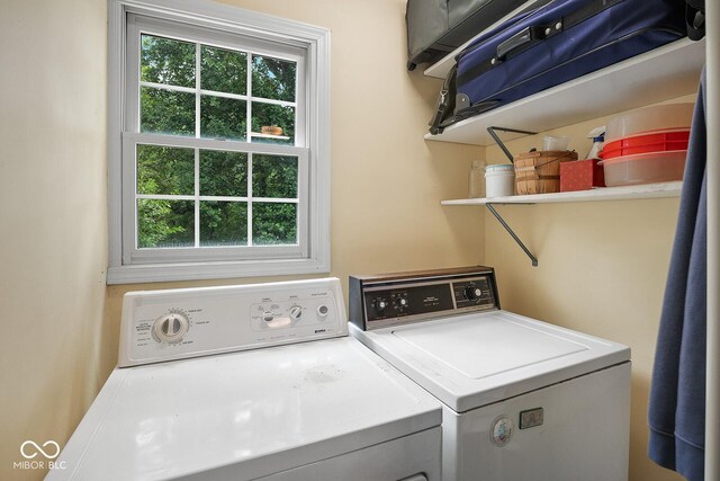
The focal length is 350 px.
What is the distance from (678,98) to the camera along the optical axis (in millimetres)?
1205

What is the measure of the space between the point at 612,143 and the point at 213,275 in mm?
1530

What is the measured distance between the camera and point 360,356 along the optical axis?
3.92 ft

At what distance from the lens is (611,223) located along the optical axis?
145 cm

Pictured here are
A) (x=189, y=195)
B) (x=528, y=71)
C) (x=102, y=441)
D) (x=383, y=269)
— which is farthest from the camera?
(x=383, y=269)

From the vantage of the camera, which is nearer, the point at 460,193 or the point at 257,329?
the point at 257,329

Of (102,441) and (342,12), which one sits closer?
(102,441)

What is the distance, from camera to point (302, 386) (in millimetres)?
967

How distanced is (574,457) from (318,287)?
985 millimetres

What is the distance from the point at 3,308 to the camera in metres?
0.66

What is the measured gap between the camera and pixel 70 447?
2.32ft

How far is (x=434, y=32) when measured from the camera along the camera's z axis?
158cm

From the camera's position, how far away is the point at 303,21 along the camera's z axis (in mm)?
1621

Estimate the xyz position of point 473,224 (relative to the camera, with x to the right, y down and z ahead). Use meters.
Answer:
(0.67, -0.09, 2.07)

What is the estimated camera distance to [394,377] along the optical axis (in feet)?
3.35

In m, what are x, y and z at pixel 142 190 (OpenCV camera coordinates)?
(-0.92, -0.21, 1.49)

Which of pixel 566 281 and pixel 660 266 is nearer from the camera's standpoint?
pixel 660 266

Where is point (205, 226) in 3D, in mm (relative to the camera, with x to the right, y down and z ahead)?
(-693, -60, 1574)

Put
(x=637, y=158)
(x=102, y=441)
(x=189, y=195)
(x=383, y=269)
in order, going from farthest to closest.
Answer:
1. (x=383, y=269)
2. (x=189, y=195)
3. (x=637, y=158)
4. (x=102, y=441)

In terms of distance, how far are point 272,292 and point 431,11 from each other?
55.8 inches

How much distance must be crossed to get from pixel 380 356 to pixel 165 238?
1.04 metres

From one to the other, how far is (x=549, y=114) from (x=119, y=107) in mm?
1732

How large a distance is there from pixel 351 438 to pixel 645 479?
1379mm
